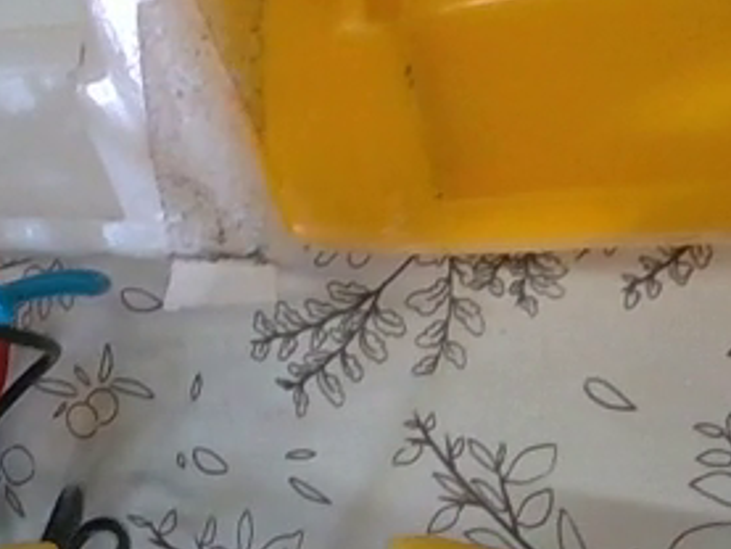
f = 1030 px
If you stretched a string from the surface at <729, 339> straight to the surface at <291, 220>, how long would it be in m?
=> 0.050 m
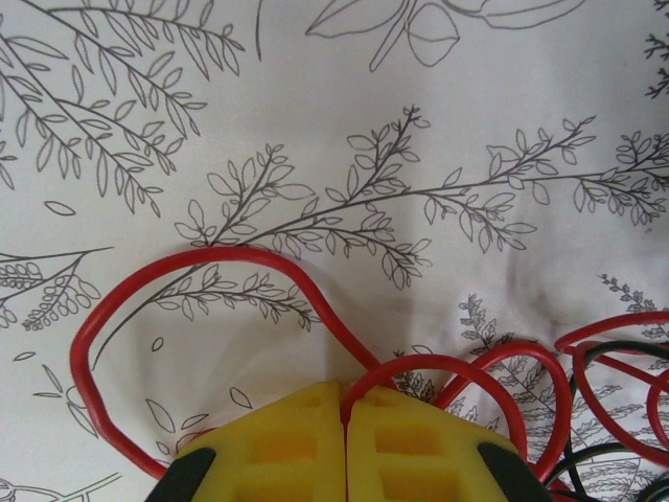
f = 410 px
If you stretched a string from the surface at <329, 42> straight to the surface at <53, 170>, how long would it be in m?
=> 0.057 m
